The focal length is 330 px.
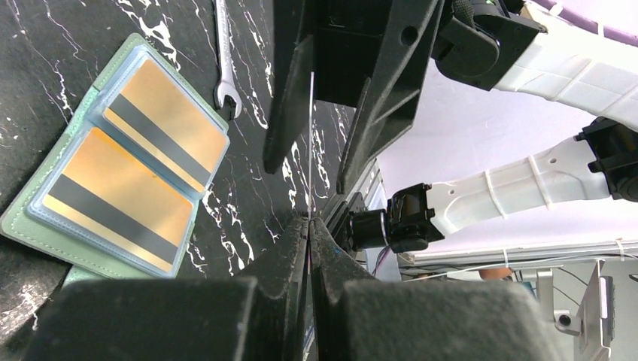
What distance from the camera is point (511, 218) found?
733mm

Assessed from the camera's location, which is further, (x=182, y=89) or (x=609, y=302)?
(x=609, y=302)

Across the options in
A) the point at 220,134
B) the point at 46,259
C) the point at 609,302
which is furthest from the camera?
the point at 609,302

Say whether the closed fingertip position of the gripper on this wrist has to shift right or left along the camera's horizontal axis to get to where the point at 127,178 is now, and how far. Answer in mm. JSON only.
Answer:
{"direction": "left", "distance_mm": 110}

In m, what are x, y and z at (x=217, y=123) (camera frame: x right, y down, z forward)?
(-0.081, -0.051, 0.278)

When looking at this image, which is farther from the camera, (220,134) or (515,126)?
(515,126)

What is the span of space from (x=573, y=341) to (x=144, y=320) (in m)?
1.027

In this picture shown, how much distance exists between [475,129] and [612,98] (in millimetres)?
407

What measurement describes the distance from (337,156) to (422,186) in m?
0.157

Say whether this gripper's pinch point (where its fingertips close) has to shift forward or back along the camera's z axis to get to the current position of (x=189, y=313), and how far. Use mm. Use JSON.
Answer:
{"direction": "back", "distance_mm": 118}

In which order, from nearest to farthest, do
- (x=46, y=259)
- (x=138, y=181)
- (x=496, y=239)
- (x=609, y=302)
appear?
(x=46, y=259) < (x=138, y=181) < (x=609, y=302) < (x=496, y=239)

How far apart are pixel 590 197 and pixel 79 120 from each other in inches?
19.54

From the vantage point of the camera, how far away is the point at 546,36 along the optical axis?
258 millimetres

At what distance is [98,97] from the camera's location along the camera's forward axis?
19.5 cm

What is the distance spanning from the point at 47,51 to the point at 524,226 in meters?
0.854

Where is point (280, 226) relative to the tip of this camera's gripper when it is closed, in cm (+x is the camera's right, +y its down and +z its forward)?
(-3.5, 3.1, 21.8)

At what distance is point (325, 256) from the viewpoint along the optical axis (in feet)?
0.310

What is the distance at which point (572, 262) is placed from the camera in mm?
698

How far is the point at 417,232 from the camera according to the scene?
47.6 cm

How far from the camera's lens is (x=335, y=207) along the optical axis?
1.719 ft

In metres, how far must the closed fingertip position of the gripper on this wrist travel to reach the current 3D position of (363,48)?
0.107

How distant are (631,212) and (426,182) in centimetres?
40.0

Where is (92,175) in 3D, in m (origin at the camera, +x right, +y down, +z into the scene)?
(-0.120, -0.004, 0.175)

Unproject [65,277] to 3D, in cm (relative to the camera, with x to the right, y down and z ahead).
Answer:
(-13.0, 4.9, 16.9)

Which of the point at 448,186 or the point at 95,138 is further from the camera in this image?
the point at 448,186

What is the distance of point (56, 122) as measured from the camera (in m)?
0.178

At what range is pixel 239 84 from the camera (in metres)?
0.346
